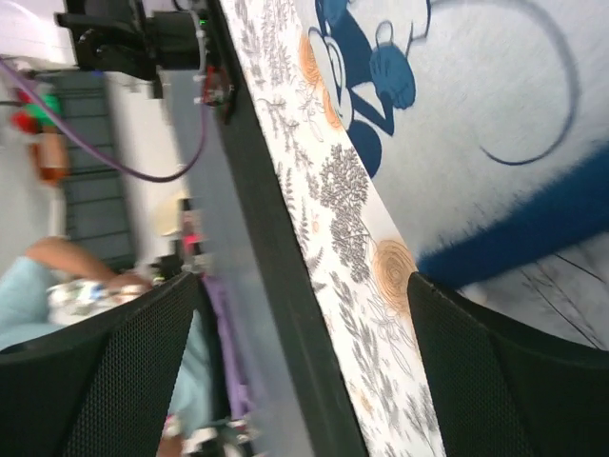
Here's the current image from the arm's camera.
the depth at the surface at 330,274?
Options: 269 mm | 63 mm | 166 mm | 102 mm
269 mm

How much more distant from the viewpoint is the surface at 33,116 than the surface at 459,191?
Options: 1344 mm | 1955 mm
1955 mm

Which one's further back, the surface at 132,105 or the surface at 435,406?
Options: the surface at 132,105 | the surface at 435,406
the surface at 132,105

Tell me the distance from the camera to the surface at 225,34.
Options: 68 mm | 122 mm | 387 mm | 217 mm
387 mm

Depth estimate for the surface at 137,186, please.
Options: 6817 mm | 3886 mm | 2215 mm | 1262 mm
2215 mm

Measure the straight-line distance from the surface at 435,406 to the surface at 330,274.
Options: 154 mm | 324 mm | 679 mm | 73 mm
154 mm

